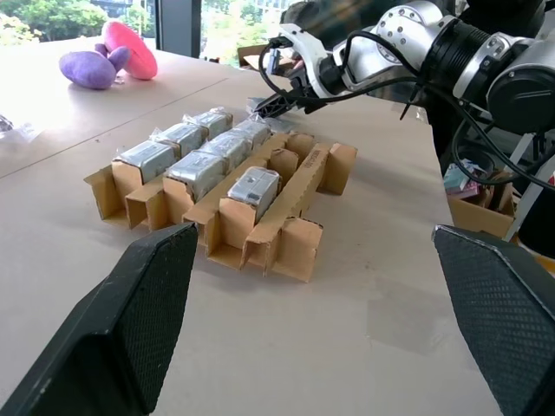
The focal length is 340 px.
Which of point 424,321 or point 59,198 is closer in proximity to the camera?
point 424,321

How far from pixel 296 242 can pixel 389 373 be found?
0.325 ft

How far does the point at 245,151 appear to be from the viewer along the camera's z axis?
0.313 meters

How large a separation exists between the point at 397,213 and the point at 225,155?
18.3cm

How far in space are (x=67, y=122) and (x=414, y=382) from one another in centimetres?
44.3

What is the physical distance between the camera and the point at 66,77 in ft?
1.698

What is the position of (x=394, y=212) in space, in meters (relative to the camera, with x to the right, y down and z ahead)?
(0.118, 0.003, 0.346)

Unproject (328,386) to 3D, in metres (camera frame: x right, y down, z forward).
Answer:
(0.028, 0.096, 0.185)

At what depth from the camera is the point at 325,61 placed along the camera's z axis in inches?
15.96

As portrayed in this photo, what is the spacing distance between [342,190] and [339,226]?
56mm

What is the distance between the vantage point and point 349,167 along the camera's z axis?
13.18 inches

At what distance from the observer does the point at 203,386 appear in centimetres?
17.5

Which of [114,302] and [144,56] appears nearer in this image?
[114,302]

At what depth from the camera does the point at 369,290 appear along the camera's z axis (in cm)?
25.1

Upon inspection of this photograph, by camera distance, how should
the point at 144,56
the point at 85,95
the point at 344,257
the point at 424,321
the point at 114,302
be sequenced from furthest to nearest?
the point at 144,56 > the point at 85,95 > the point at 344,257 > the point at 424,321 > the point at 114,302

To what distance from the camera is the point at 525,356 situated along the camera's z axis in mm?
64

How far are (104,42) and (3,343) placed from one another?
1.753ft

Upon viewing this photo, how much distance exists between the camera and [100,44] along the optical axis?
21.55 inches

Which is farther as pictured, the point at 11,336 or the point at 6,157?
the point at 6,157

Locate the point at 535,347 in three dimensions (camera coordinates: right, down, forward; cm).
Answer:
(4.7, 2.5, 6.1)

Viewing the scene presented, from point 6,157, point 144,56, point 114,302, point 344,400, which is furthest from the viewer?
point 144,56

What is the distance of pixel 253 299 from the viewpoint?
9.00 inches

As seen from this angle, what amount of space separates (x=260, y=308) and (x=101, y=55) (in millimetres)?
499
